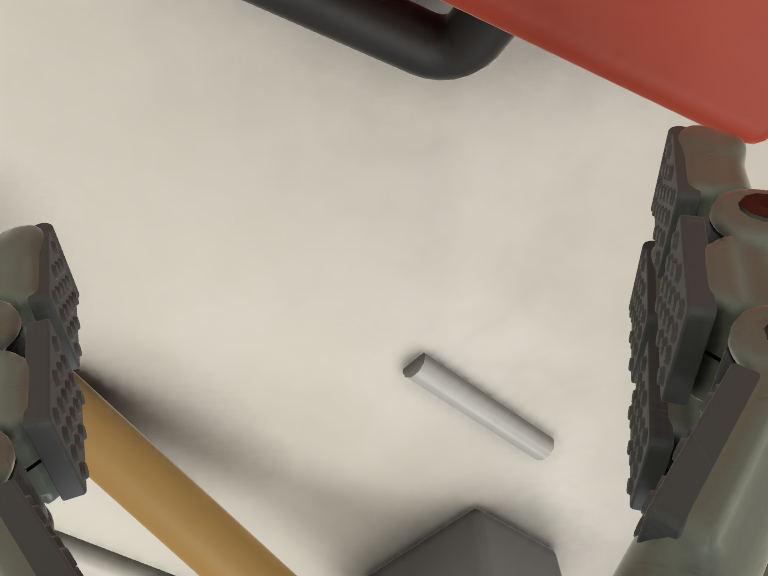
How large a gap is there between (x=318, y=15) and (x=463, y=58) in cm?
4.5

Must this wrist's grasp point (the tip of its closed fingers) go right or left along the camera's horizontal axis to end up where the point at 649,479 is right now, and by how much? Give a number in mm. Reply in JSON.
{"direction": "right", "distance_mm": 48}

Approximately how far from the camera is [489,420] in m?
0.364

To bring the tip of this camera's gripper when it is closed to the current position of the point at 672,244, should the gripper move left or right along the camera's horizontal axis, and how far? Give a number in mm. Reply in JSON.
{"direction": "right", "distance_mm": 49}

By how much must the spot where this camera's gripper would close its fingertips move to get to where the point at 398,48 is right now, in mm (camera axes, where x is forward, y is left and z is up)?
(68, -10, 63)

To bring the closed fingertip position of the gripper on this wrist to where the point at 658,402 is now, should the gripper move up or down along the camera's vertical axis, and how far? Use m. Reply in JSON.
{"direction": "down", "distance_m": 0.028}

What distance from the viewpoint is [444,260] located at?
12.27 inches

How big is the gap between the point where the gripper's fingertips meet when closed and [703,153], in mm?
66

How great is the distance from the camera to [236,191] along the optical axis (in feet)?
0.936

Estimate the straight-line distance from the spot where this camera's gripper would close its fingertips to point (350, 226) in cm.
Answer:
15.4

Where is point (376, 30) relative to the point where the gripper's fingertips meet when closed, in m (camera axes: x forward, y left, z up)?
(0.064, -0.003, 0.067)

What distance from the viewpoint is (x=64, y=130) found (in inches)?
10.46

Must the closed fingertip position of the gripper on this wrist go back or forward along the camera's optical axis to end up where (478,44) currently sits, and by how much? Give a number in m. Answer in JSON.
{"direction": "forward", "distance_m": 0.061}

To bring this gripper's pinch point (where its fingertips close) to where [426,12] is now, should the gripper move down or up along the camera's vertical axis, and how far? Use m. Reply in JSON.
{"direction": "up", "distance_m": 0.074}

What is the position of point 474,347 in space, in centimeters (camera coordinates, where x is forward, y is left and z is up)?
(34.5, -4.4, -2.9)

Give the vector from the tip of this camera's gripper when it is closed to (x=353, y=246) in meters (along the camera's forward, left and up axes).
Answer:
(0.159, 0.008, 0.008)

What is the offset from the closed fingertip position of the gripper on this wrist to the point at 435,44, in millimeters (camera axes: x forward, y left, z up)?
(68, -21, 64)
